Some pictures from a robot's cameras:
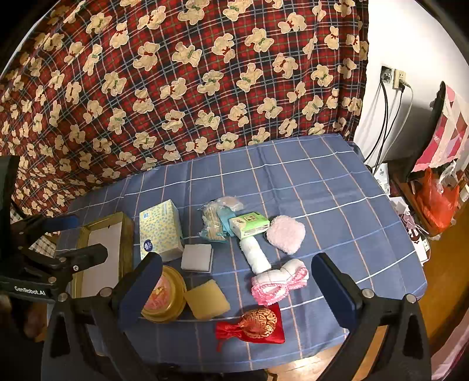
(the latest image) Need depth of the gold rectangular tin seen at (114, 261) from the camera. 373 millimeters
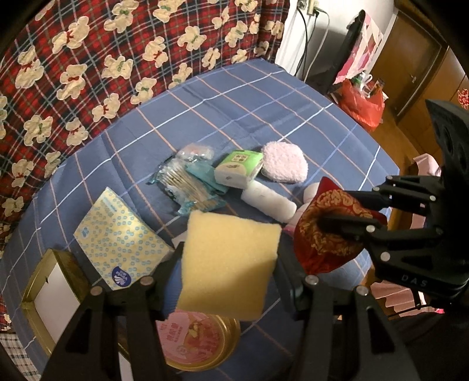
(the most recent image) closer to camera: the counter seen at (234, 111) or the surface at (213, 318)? the surface at (213, 318)
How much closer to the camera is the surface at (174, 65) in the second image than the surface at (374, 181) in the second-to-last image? 83 millimeters
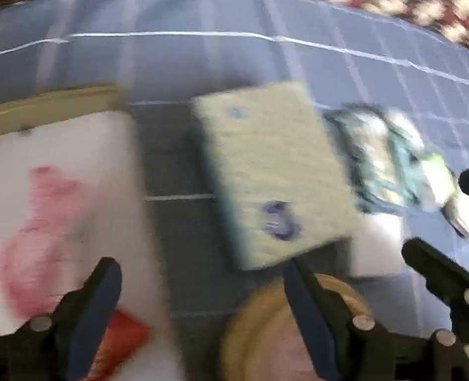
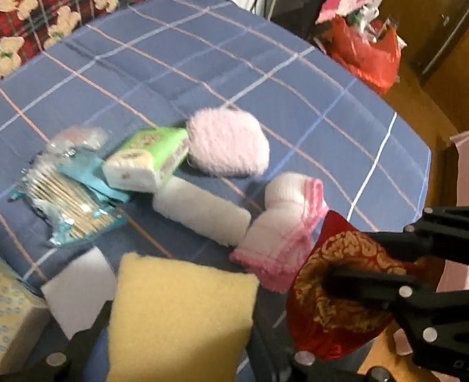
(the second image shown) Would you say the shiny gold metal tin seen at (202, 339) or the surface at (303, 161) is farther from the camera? the surface at (303, 161)
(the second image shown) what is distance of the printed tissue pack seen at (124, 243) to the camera 181 millimeters
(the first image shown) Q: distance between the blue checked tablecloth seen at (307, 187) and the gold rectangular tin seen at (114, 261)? 545 millimeters
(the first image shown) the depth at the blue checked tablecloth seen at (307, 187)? 440 millimeters
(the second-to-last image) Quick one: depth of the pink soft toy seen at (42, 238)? 148 millimeters
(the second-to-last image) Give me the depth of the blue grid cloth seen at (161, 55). 282 millimeters
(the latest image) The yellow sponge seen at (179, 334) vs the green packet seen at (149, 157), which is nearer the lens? the yellow sponge
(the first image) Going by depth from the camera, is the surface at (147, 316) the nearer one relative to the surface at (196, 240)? yes
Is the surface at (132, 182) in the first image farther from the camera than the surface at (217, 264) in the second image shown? yes
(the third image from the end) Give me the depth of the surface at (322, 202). 137 millimeters
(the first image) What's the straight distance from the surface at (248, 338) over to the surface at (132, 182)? 578 millimeters
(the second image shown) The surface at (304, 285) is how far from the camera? 73 millimeters
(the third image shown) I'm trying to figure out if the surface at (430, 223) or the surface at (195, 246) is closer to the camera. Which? the surface at (195, 246)
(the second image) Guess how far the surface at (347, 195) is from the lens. 130 millimeters
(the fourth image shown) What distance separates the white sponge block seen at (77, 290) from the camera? 158 millimeters
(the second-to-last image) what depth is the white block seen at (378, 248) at 237 millimeters
